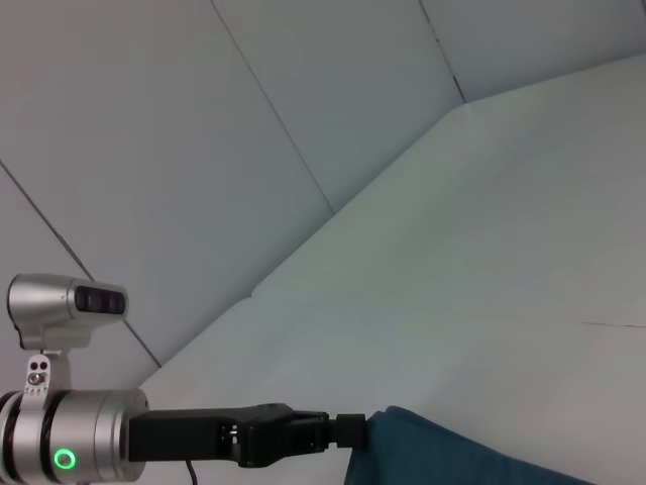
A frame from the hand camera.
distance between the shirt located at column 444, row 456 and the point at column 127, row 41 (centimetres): 69
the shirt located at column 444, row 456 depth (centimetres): 41
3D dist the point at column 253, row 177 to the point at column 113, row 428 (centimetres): 61
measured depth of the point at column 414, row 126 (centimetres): 114
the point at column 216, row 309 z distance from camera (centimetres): 92
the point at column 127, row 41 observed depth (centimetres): 84
